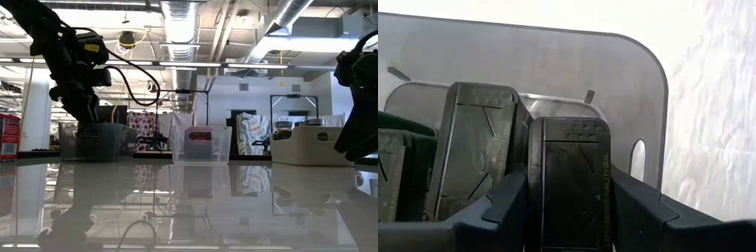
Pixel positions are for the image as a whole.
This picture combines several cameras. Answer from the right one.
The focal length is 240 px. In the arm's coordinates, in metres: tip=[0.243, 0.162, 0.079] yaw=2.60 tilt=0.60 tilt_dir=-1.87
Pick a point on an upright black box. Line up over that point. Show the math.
Upright black box: at (568, 192)
Spot straight below the gripper: (562, 176)
Error right in the image ≈ 0.004 m
Error up in the image ≈ -0.007 m
Image right, in the arm's axes = (cos(yaw), sin(yaw)) = (cos(2.60), sin(2.60)) = (-0.857, 0.516)
Image up, in the arm's axes = (-sin(yaw), cos(yaw)) = (-0.516, -0.857)
Move = error right * image right + error up * image up = 0.004 * (-0.857, 0.516) + (-0.007) * (-0.516, -0.857) = (0.000, 0.008) m
Target = tip + move = (0.243, 0.162) + (0.000, 0.008) = (0.243, 0.170) m
Distance to move = sqrt(0.000^2 + 0.008^2) = 0.008 m
Lined up before the move (within 0.02 m)? 0.008 < 0.02, so yes
